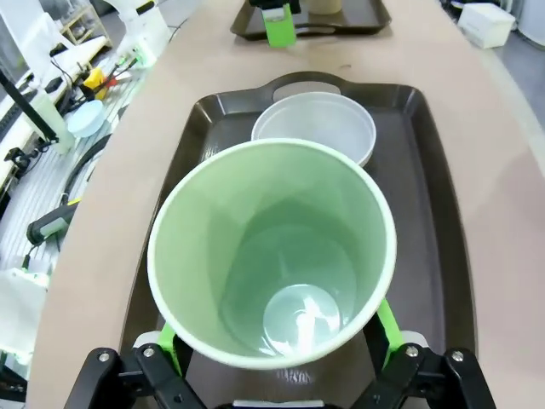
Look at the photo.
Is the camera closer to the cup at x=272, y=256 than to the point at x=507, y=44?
Yes
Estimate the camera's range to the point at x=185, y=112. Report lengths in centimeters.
About 41.6 cm
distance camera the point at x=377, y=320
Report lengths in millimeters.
About 112 mm
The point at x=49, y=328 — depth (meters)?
About 0.271 m
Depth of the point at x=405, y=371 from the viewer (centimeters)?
About 8.2 cm
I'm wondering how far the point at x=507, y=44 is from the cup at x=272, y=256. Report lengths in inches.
About 115.0 in
